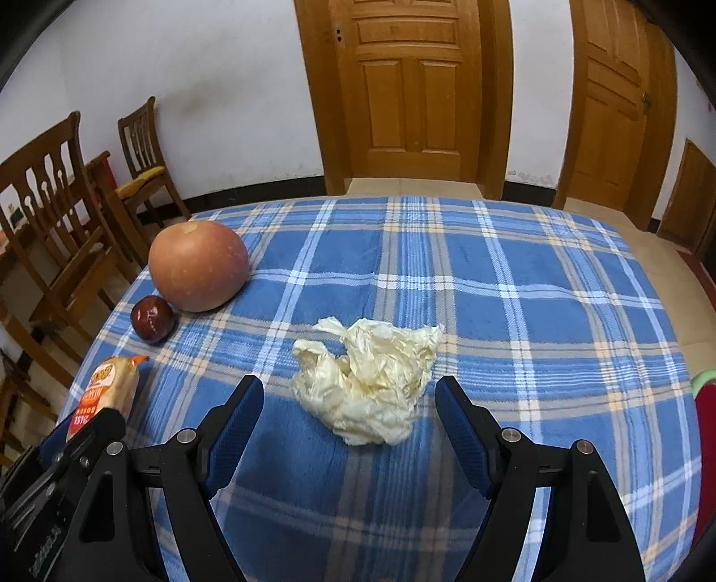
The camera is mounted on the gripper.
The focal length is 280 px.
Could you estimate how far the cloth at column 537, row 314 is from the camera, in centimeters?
15.2
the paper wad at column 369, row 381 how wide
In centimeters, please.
5.5
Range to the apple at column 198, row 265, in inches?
6.2
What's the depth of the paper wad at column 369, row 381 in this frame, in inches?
4.0
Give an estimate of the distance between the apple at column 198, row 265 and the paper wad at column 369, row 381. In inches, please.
5.2
